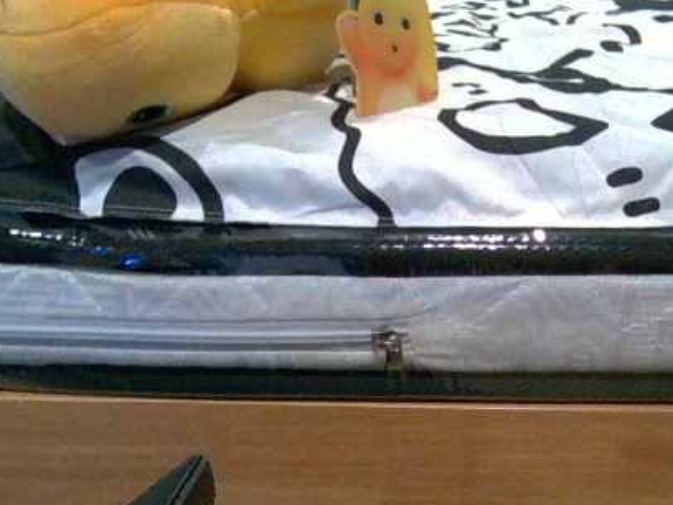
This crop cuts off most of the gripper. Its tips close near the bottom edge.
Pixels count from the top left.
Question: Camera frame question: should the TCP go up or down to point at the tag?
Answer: Up.

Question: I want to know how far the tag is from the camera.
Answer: About 29.5 centimetres.

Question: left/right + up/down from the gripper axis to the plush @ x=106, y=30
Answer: Left by 12.9 centimetres; up by 4.6 centimetres.

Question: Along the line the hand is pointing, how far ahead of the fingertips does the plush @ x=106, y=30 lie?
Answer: About 19.5 centimetres.

